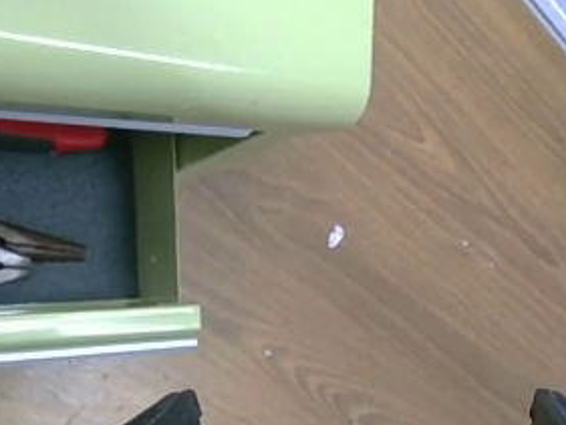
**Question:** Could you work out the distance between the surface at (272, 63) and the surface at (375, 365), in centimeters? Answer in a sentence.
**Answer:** The distance of the surface at (272, 63) from the surface at (375, 365) is about 26.3 centimeters.

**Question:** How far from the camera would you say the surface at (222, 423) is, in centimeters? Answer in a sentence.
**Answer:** Along the camera's viewing axis, the surface at (222, 423) is 40.5 centimeters out.

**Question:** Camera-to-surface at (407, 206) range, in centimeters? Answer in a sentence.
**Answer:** The surface at (407, 206) is at a depth of 47.3 centimeters.

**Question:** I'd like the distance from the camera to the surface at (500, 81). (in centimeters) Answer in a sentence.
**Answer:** The image puts the surface at (500, 81) at a depth of 51.9 centimeters.

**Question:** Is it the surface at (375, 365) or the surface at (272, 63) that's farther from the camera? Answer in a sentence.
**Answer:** From the camera's viewpoint, the farther of the surface at (375, 365) and the surface at (272, 63) is the surface at (375, 365).

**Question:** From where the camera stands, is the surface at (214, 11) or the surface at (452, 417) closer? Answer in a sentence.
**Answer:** Between the surface at (214, 11) and the surface at (452, 417), the one more in the foreground is the surface at (214, 11).

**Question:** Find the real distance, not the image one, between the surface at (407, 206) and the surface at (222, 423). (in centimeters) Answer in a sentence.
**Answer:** As the crow flies, the surface at (407, 206) to the surface at (222, 423) is 16.9 centimeters.

